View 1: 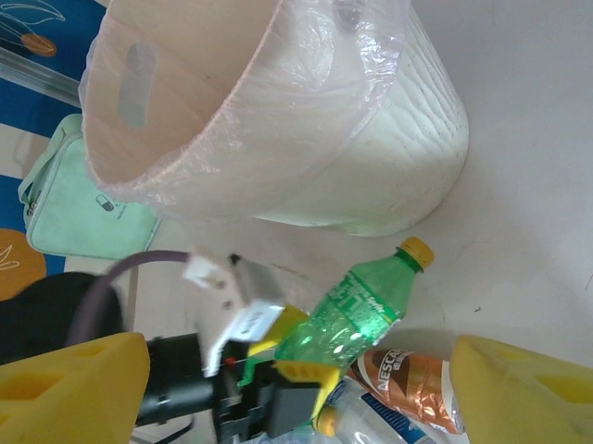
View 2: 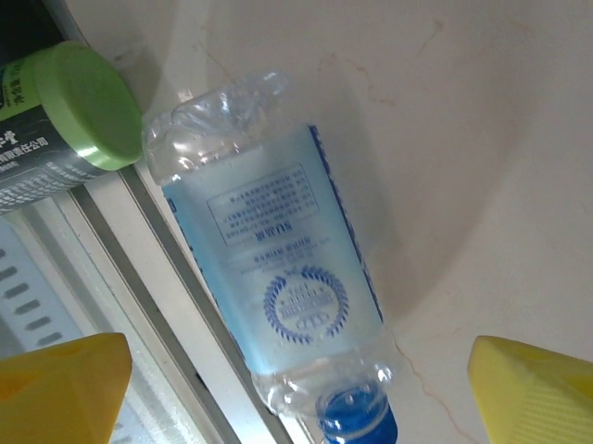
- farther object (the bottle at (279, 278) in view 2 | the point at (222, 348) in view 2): The point at (222, 348) in view 2
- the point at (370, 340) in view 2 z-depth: 132mm
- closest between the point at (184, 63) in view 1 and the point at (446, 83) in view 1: The point at (446, 83) in view 1
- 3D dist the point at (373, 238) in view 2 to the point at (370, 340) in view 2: 54mm
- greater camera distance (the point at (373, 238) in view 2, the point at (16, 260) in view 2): The point at (16, 260) in view 2
